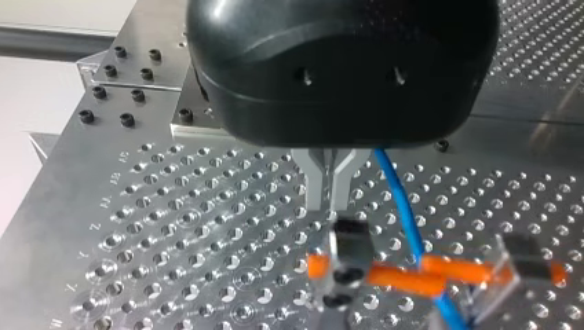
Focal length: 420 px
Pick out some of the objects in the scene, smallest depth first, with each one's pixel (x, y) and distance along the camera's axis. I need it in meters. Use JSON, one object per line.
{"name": "metal clamp block", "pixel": [351, 250], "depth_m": 0.057}
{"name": "black bolt", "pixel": [347, 277], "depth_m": 0.058}
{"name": "metal clamp block", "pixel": [518, 263], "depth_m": 0.059}
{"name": "black bolt", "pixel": [340, 300], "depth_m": 0.061}
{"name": "orange rod", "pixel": [415, 282], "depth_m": 0.062}
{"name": "orange rod", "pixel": [455, 268], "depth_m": 0.064}
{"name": "black bolt", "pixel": [86, 116], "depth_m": 0.309}
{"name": "black bolt", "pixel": [127, 120], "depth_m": 0.310}
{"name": "black bolt", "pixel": [186, 116], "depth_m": 0.313}
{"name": "black bolt", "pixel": [442, 146], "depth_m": 0.326}
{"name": "black bolt", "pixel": [99, 92], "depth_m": 0.330}
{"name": "black bolt", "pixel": [138, 95], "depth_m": 0.332}
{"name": "black bolt", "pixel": [109, 70], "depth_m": 0.349}
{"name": "black bolt", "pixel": [146, 73], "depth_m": 0.352}
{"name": "black bolt", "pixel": [120, 51], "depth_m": 0.369}
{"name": "black bolt", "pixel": [154, 54], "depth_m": 0.372}

